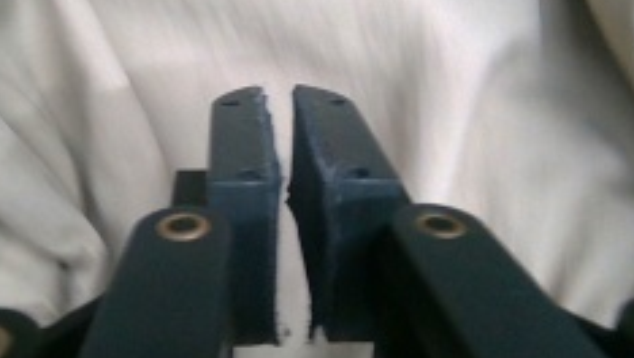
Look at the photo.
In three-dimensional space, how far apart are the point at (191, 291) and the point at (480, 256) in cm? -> Roughly 3.6 cm in a straight line.
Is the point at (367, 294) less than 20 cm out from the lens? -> Yes
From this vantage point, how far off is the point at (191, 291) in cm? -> About 6.6 cm.
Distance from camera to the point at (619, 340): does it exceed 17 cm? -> No
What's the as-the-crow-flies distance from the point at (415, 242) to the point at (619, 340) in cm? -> roughly 2.4 cm
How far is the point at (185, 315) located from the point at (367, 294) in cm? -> About 3.7 cm, straight-line.
